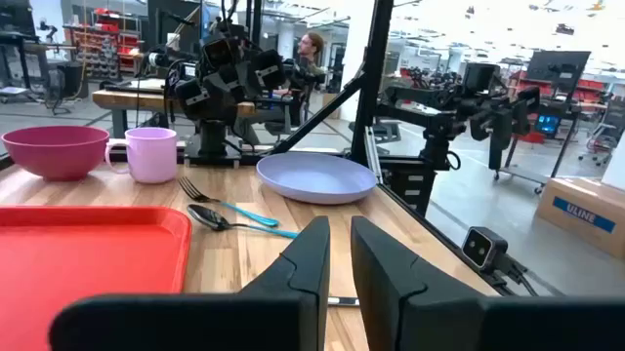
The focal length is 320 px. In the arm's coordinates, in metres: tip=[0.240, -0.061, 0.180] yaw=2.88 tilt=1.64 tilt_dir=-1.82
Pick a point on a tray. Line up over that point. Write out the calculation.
Tray: at (81, 253)
Going straight down, the gripper lands: below the picture
Offset right in the picture ~ -0.272 m
Offset up in the picture ~ 0.231 m
Picture right, in the arm's axes = (cos(yaw), sin(yaw)) = (cos(2.88), sin(2.88)) = (-0.966, 0.259)
Picture up, in the arm's axes = (-sin(yaw), cos(yaw)) = (-0.259, -0.966)
Move = offset right * picture right + offset up * picture up = -0.272 * (-0.966, 0.259) + 0.231 * (-0.259, -0.966) = (0.203, -0.294) m
New position = tip + move = (0.240, -0.061) + (0.203, -0.294) = (0.443, -0.355) m
Distance to move = sqrt(0.203**2 + (-0.294)**2) = 0.357 m
Lined up already (within 0.02 m)? 0.357 >= 0.02, so no
